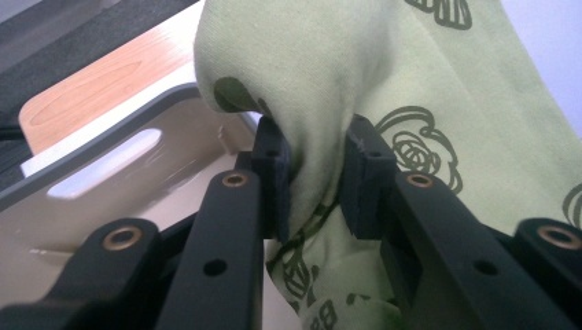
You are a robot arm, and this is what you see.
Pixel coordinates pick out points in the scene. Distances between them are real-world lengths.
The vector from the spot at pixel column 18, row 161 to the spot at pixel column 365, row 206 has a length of 1356 millimetres.
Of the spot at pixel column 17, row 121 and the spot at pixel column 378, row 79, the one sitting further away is the spot at pixel column 17, row 121.
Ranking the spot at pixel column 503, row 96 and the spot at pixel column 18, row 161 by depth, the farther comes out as the spot at pixel column 18, row 161.
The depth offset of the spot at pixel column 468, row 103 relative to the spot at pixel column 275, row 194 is 28 millimetres.
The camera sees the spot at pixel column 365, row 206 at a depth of 86 millimetres.
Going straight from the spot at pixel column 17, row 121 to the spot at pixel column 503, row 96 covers 1411 millimetres.
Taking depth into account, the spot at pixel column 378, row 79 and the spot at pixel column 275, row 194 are 60 millimetres apart.
